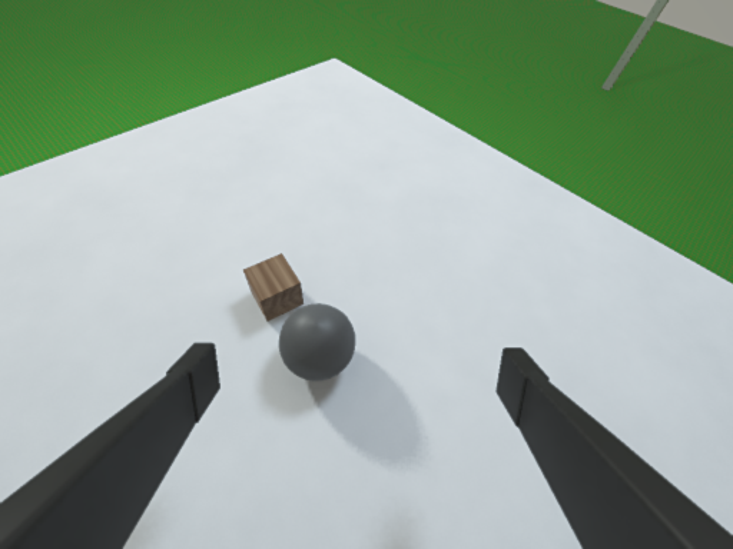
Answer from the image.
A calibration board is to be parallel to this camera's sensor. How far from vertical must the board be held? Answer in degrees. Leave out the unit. 55
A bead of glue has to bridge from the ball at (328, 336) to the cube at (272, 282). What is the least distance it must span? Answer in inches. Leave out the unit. 0.6
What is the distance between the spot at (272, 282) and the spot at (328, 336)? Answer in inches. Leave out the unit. 2.2
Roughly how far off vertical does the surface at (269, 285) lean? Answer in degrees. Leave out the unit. 90
